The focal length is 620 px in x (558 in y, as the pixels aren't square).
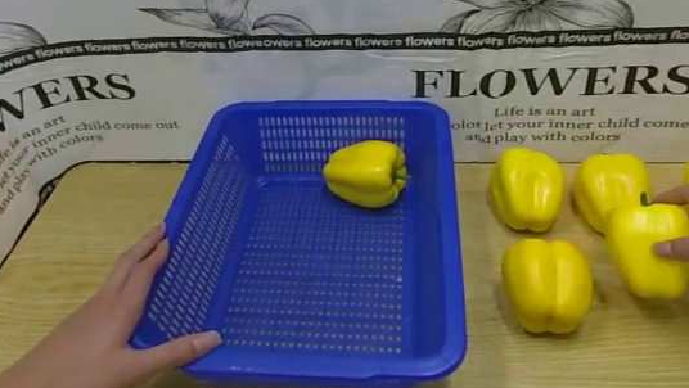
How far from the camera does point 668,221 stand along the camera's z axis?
1.785 feet

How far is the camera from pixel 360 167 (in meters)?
0.669

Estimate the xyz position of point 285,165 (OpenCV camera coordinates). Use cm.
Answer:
(-7.2, -3.9, 76.1)

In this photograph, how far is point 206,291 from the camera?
0.621m

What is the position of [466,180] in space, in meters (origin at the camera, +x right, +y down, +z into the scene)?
(0.143, -0.019, 0.742)

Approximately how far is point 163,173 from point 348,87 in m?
0.294

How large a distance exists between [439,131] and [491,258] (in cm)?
14.9

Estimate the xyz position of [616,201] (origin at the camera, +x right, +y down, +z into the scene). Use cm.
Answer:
(26.9, 0.6, 62.9)

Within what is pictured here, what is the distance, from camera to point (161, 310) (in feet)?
1.797

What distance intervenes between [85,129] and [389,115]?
0.378 m

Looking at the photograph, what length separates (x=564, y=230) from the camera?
2.228 ft

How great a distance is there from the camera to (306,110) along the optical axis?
2.348ft

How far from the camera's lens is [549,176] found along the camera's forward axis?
0.658m

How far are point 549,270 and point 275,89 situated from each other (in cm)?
35.1

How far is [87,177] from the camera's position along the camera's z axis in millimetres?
797

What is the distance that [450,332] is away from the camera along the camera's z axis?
47.9 centimetres

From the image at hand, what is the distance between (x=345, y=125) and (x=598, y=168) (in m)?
0.279

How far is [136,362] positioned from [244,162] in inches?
12.53
